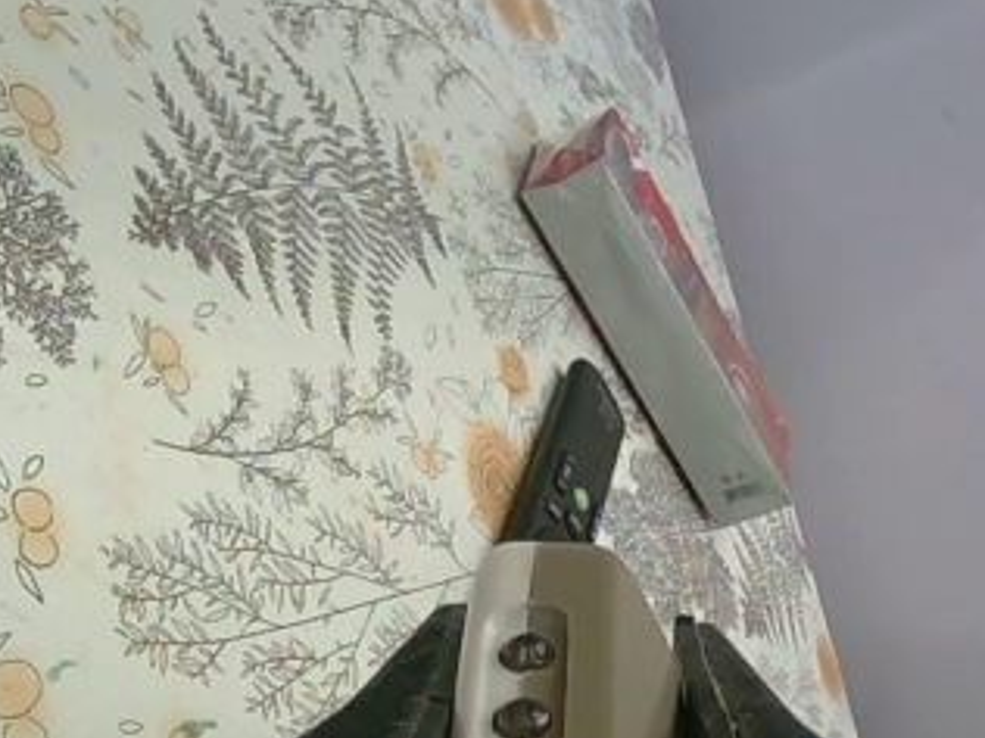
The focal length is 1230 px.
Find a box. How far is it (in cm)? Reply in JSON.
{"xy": [606, 222], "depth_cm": 50.0}
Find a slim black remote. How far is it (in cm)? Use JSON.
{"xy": [571, 465], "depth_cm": 44.2}
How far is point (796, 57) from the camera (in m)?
0.80
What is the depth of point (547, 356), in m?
0.48
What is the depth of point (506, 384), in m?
0.44
